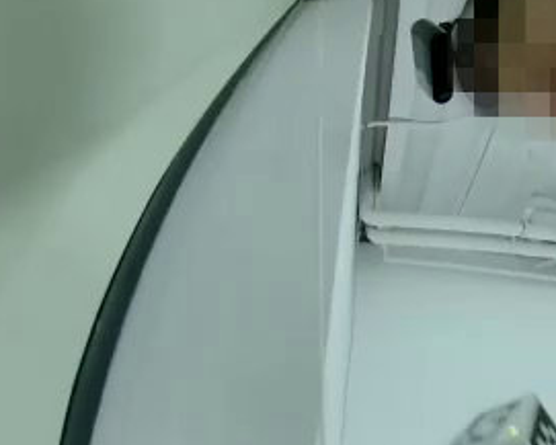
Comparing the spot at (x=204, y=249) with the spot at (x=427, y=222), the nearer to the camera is the spot at (x=204, y=249).
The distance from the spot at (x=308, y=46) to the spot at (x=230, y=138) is 38 centimeters.
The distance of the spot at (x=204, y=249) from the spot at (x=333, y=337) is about 19 centimeters.
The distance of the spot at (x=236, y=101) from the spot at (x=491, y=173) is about 181 centimeters.
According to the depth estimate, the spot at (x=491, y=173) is 174 centimeters from the camera.
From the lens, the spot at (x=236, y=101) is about 61 centimeters away.
